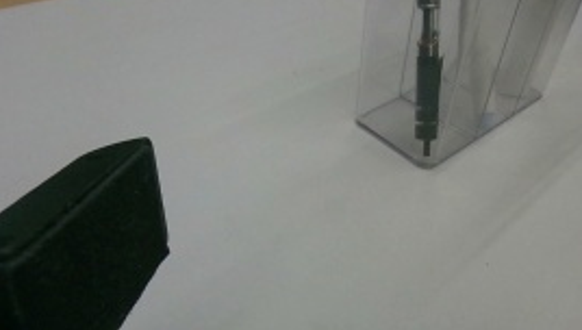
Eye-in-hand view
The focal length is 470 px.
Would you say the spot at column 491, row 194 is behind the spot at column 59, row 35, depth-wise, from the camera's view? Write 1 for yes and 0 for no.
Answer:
0
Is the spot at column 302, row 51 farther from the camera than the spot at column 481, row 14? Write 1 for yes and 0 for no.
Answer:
1
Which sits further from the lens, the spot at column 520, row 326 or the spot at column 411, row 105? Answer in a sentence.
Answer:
The more distant is the spot at column 411, row 105.
